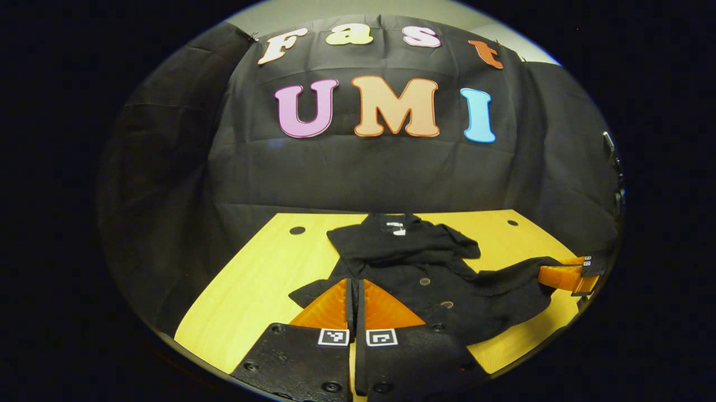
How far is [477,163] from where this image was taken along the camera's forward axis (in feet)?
1.946

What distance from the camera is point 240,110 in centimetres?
60.5

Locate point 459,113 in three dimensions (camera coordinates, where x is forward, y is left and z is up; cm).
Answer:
(54.8, -41.4, 41.7)

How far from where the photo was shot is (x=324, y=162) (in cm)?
67.9

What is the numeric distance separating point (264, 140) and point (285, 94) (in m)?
0.257

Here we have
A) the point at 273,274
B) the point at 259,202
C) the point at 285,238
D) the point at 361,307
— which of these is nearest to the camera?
the point at 361,307

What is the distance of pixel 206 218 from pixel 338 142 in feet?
2.364

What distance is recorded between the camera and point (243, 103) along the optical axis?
594 millimetres

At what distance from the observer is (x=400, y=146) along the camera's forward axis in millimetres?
634

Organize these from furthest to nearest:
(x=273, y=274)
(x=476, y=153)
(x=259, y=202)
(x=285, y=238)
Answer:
(x=259, y=202) → (x=476, y=153) → (x=285, y=238) → (x=273, y=274)

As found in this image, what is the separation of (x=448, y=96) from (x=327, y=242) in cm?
76.6

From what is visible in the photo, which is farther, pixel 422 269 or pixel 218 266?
pixel 218 266

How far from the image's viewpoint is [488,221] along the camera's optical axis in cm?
51.5

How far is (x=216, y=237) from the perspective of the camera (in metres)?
0.652

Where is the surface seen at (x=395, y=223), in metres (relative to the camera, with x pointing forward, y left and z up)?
(0.513, -0.110, -0.070)

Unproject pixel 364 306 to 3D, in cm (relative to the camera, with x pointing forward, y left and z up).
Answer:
(9.4, -0.4, -7.4)

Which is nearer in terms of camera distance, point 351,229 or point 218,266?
point 351,229

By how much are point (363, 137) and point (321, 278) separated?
0.561m

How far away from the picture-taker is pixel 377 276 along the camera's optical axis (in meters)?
0.304

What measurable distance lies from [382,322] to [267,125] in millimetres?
835

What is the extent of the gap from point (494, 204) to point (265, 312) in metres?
0.889

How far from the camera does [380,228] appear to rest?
49.5cm
